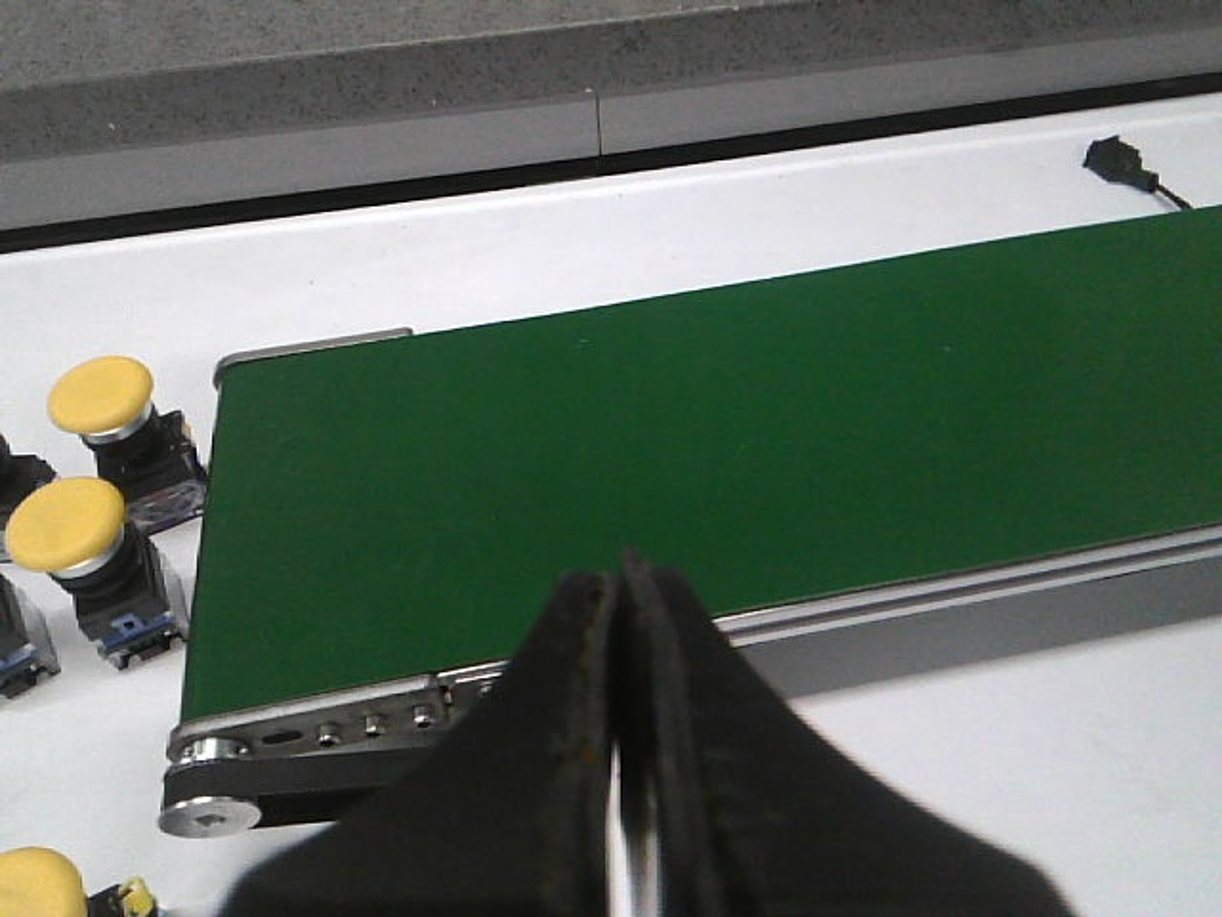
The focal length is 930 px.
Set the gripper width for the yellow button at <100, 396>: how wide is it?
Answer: 4 cm
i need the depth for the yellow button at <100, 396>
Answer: 36 cm
